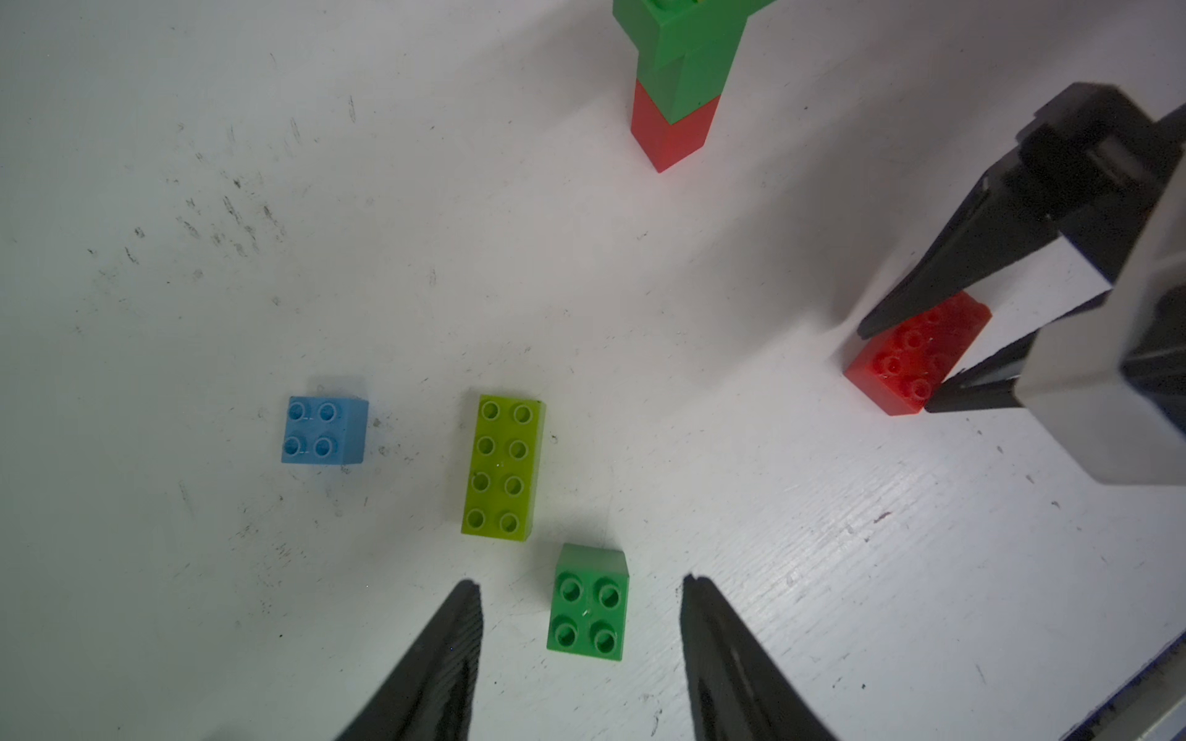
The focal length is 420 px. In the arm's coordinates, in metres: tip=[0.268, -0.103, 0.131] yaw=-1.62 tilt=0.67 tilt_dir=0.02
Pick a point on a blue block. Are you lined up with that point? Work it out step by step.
Blue block: pixel (327, 423)
Spot straight below the gripper: (600, 518)
Error right in the image ≈ -0.133 m
Error up in the image ≈ 0.044 m
Image right, in the arm's axes = (cos(yaw), sin(yaw)) = (cos(-1.62), sin(-1.62)) = (-0.049, -0.999)
Image up, in the arm's axes = (-sin(yaw), cos(yaw)) = (0.999, -0.049)
Move = error right × image right + error up × image up = -0.133 × (-0.049, -0.999) + 0.044 × (0.999, -0.049) = (0.050, 0.131) m
Goal = tip + move = (0.268, -0.103) + (0.050, 0.131) = (0.318, 0.028) m
Length of the move = √(0.050² + 0.131²) = 0.140 m
Lined up (within 0.02 m)? 0.140 ≥ 0.02, so no
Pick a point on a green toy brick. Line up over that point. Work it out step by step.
Green toy brick: pixel (685, 83)
Spot straight below the gripper: (600, 518)
Error right in the image ≈ 0.043 m
Error up in the image ≈ 0.185 m
Image right, in the arm's axes = (cos(yaw), sin(yaw)) = (cos(-1.62), sin(-1.62)) = (-0.049, -0.999)
Image up, in the arm's axes = (-sin(yaw), cos(yaw)) = (0.999, -0.049)
Move = error right × image right + error up × image up = 0.043 × (-0.049, -0.999) + 0.185 × (0.999, -0.049) = (0.183, -0.052) m
Goal = tip + move = (0.268, -0.103) + (0.183, -0.052) = (0.451, -0.155) m
Length of the move = √(0.183² + (-0.052)²) = 0.190 m
Lined up to begin with (within 0.02 m)? 0.190 ≥ 0.02, so no
